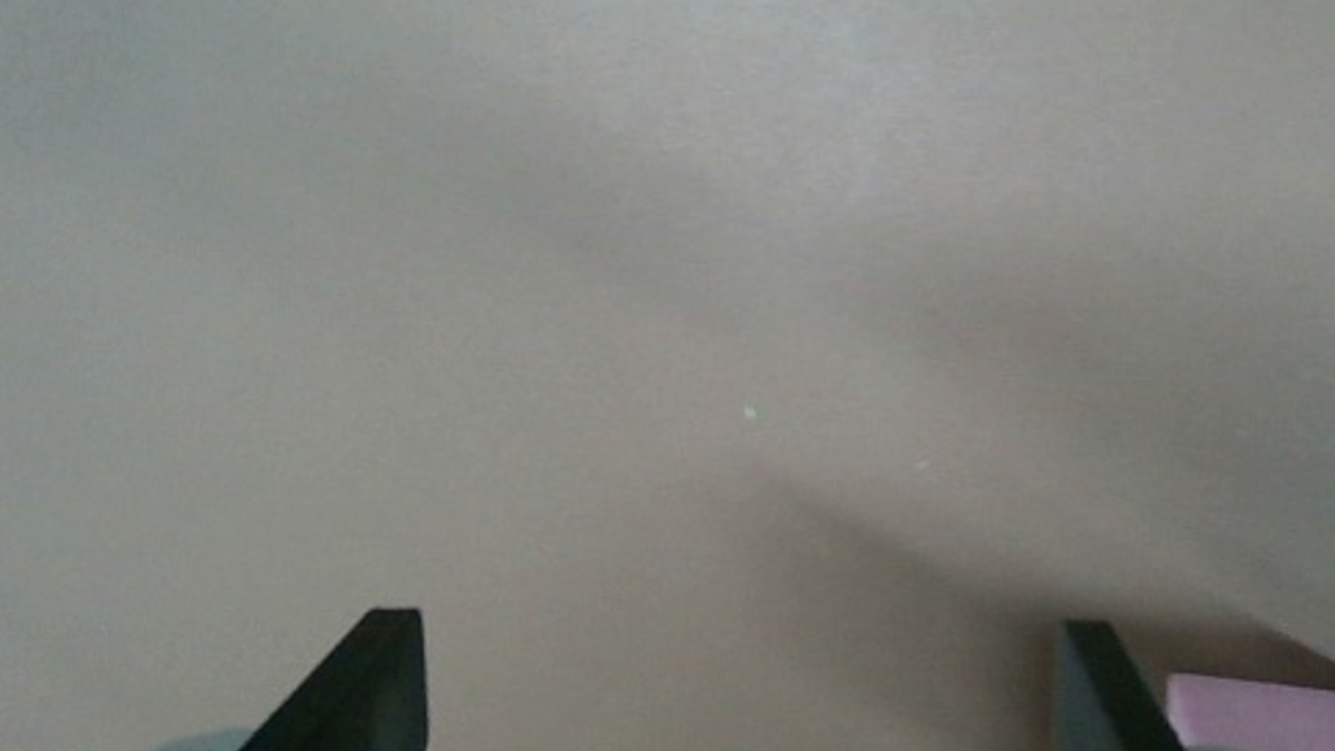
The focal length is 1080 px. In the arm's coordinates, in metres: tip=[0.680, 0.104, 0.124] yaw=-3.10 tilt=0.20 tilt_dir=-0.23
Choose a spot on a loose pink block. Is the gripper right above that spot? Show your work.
Loose pink block: at (1314, 735)
Going straight down, the gripper lands at: (862, 483)
Gap right in the picture ~ 0.109 m
Gap up in the picture ~ -0.053 m
Picture right, in the arm's axes = (cos(yaw), sin(yaw)) = (cos(-3.10), sin(-3.10)) = (-0.999, -0.042)
Picture up, in the arm's axes = (-sin(yaw), cos(yaw)) = (0.042, -0.999)
Move = gap right * picture right + gap up * picture up = 0.109 * (-0.999, -0.042) + (-0.053) * (0.042, -0.999) = (-0.111, 0.048) m
Goal = tip + move = (0.680, 0.104) + (-0.111, 0.048) = (0.569, 0.152) m
Length of the move = sqrt((-0.111)**2 + 0.048**2) = 0.121 m
Lined up (within 0.02 m)? 0.121 >= 0.02, so no
